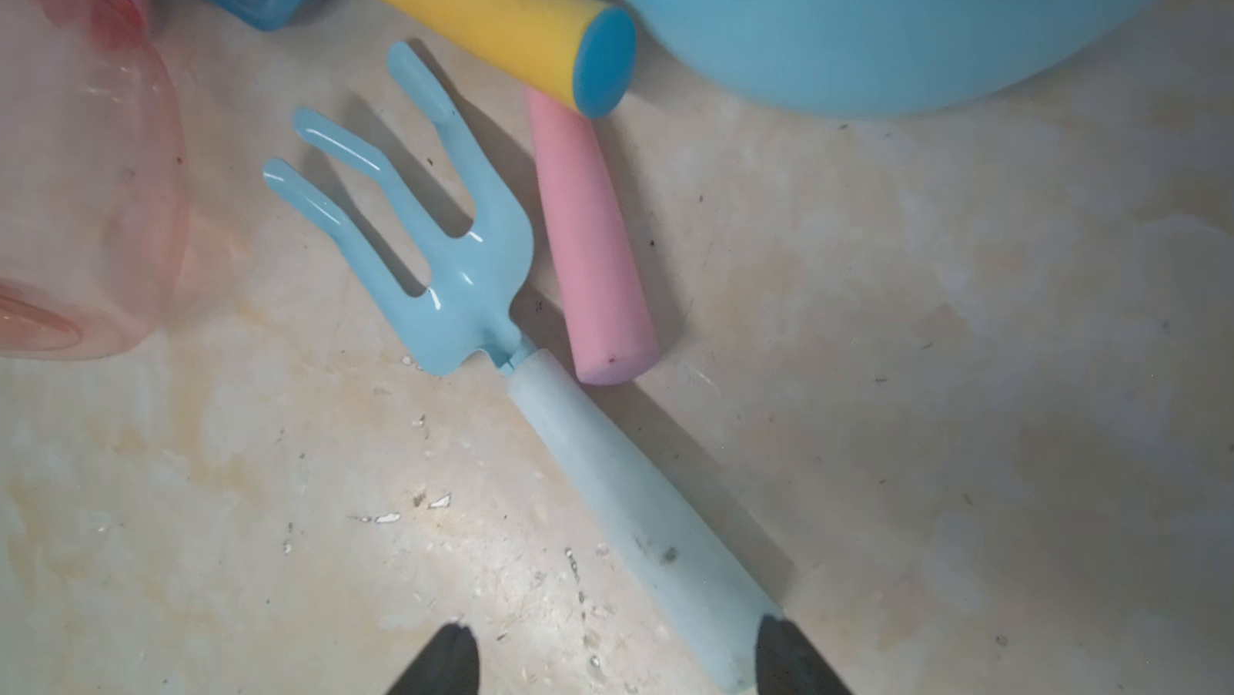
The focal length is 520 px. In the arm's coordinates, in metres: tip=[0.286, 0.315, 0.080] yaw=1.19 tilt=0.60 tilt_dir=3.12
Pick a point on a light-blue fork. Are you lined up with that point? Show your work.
Light-blue fork: pixel (456, 320)
Spot straight below the gripper: (658, 555)
Offset right in the picture ≈ -0.068 m
Offset up in the picture ≈ 0.061 m
Picture right, in the arm's axes = (cos(yaw), sin(yaw)) = (cos(1.19), sin(1.19)) = (0.372, 0.928)
Picture up, in the arm's axes = (-sin(yaw), cos(yaw)) = (-0.928, 0.372)
Move = offset right · picture right + offset up · picture up = -0.068 · (0.372, 0.928) + 0.061 · (-0.928, 0.372) = (-0.082, -0.040) m
Target = tip + move = (0.286, 0.315) + (-0.082, -0.040) = (0.204, 0.275) m
Distance to move = √((-0.082)² + (-0.040)²) = 0.091 m
Lined up (within 0.02 m)? 0.091 ≥ 0.02, so no
